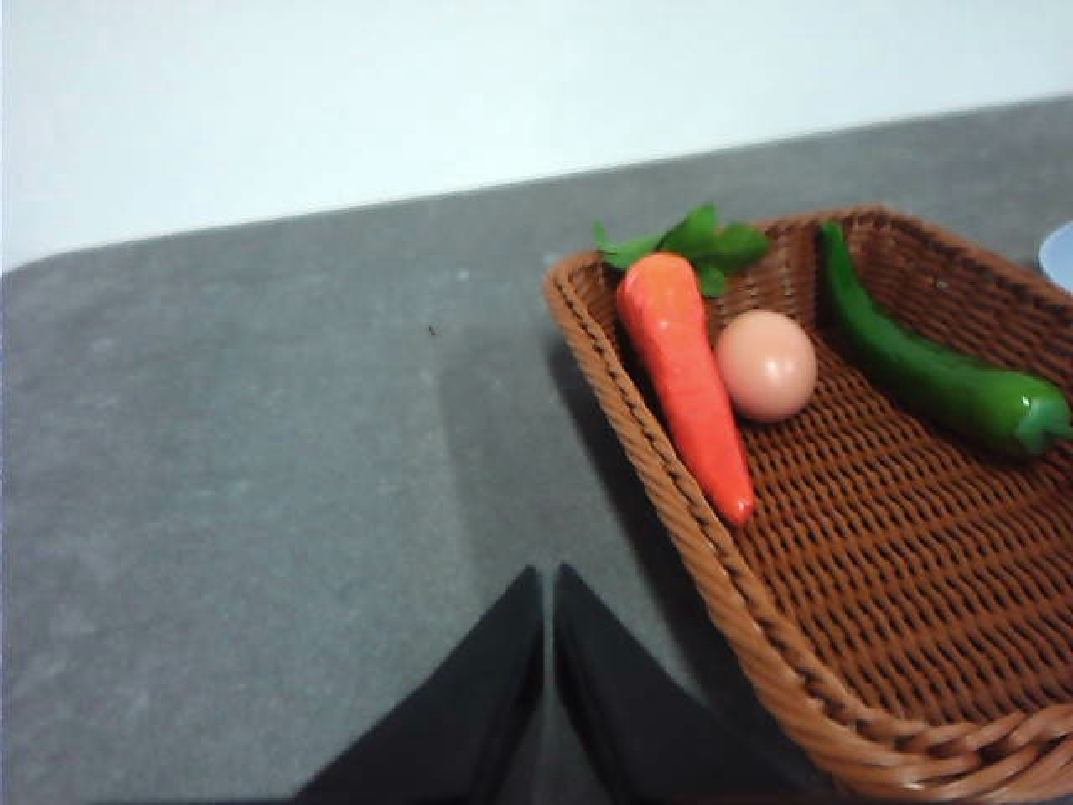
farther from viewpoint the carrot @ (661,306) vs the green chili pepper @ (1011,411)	the carrot
